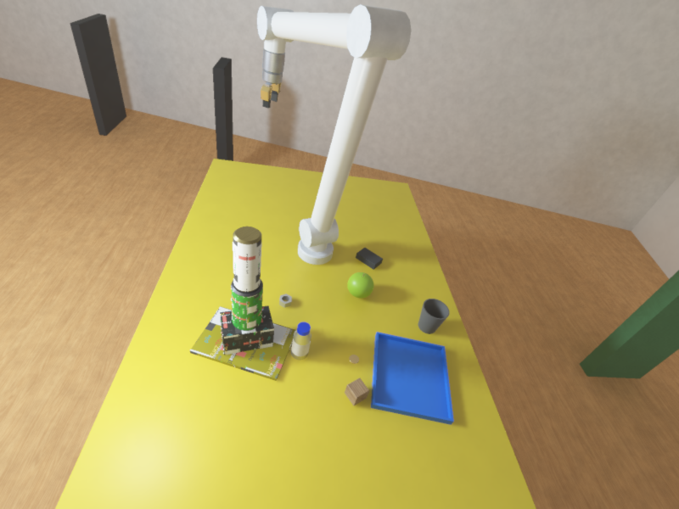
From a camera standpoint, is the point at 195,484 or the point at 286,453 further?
the point at 286,453

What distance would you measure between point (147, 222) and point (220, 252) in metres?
1.48

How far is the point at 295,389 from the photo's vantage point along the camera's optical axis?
32.14 inches

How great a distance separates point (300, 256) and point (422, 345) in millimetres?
459

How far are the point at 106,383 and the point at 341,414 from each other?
122.0 centimetres

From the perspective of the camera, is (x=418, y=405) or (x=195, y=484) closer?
(x=195, y=484)

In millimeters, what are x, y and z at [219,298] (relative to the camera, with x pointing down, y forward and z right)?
(118, 977, -324)

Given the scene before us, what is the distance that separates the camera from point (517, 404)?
1.76 m

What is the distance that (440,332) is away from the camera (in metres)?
1.02

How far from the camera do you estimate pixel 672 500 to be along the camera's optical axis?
153.7cm

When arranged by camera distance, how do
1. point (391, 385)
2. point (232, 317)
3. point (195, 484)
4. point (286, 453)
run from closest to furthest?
point (195, 484), point (286, 453), point (232, 317), point (391, 385)

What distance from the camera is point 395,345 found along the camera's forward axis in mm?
954

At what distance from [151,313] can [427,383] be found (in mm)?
705

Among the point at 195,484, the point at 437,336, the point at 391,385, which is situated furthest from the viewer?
the point at 437,336

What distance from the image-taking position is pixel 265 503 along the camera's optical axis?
25.37 inches

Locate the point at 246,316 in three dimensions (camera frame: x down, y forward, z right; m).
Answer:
(0.133, 0.779, -0.200)

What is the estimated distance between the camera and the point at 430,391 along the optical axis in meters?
0.87

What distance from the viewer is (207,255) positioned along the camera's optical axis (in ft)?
3.58

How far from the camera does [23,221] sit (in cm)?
212.3

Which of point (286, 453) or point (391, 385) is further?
point (391, 385)

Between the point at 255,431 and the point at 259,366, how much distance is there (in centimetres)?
14.2

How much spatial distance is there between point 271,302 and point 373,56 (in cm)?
64.7

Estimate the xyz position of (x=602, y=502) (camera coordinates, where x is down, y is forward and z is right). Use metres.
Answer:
(1.015, 1.480, 1.074)
